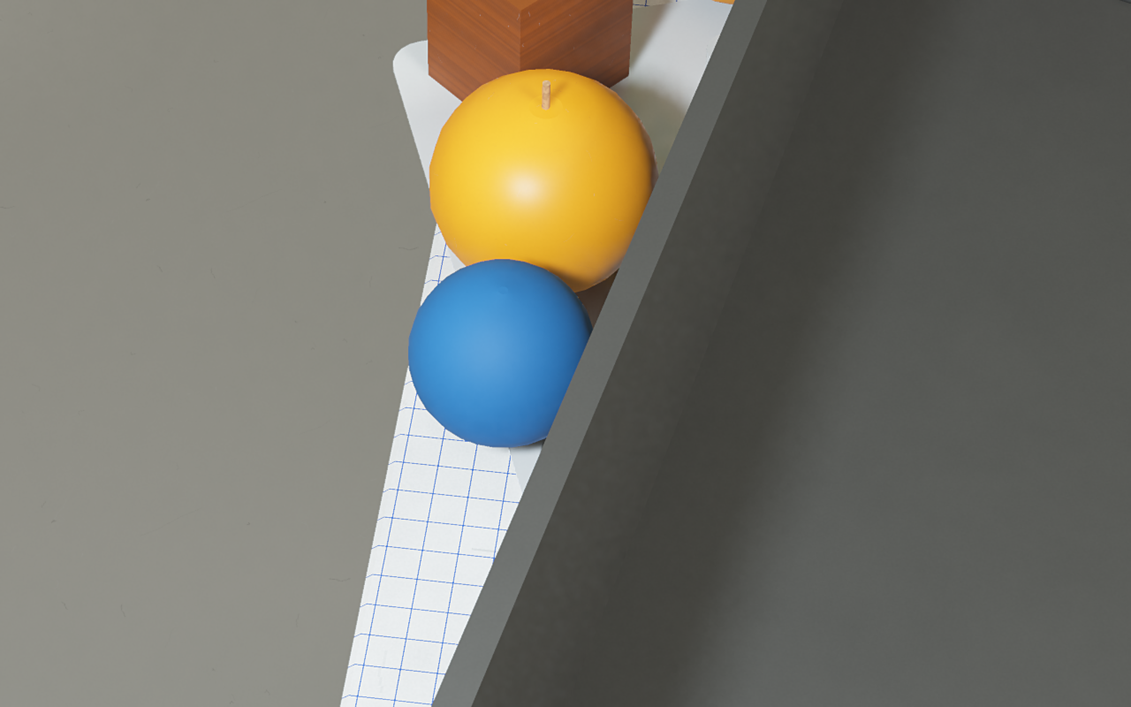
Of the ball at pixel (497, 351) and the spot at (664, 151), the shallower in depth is the ball at pixel (497, 351).
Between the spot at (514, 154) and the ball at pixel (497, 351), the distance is 3in.
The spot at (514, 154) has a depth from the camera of 34in.
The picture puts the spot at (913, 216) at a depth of 37in.
